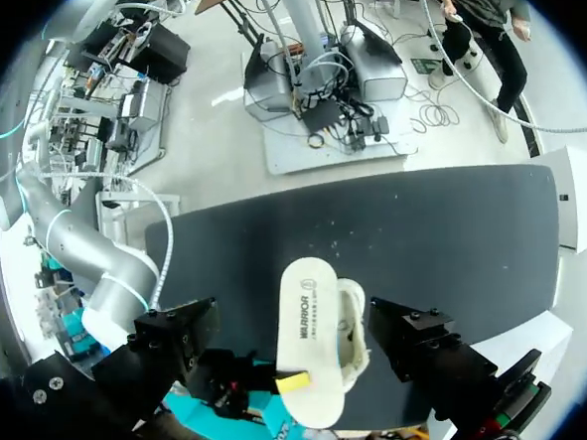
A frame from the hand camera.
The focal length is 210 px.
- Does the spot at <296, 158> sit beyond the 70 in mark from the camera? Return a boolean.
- false
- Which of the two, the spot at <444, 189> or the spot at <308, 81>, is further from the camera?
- the spot at <308, 81>
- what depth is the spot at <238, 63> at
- 48.9 in
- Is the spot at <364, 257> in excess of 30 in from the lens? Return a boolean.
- false
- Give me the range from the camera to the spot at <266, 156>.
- 43.7 in
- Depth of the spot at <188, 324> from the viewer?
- 2.5 in
